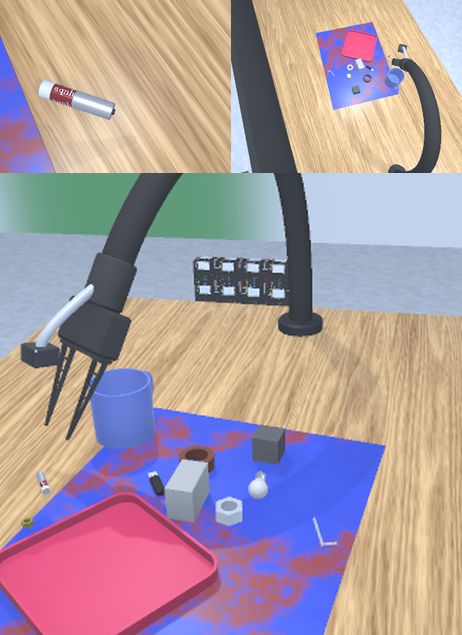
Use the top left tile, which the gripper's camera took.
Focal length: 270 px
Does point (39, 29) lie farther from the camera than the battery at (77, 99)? Yes
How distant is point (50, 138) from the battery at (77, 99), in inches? Around 1.1 in
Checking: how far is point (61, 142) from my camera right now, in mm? Around 156 mm
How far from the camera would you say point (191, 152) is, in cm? Around 15.4 cm
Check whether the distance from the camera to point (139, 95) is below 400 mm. Yes
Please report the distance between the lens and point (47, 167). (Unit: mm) Around 151 mm
